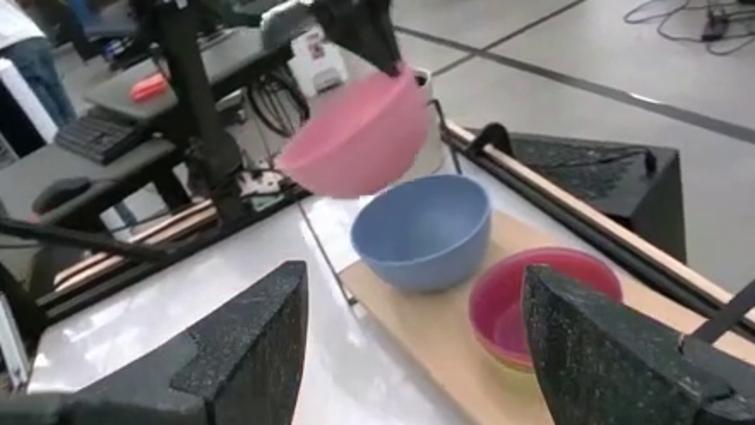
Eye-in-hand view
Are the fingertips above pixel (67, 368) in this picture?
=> Yes.
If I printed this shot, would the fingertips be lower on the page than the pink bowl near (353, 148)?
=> Yes.
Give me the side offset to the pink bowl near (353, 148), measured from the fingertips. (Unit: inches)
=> Left by 0.9 in.
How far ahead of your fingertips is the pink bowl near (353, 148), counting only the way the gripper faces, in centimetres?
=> Around 34.6 cm.
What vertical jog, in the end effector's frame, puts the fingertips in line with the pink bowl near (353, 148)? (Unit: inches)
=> Down by 2.9 in.
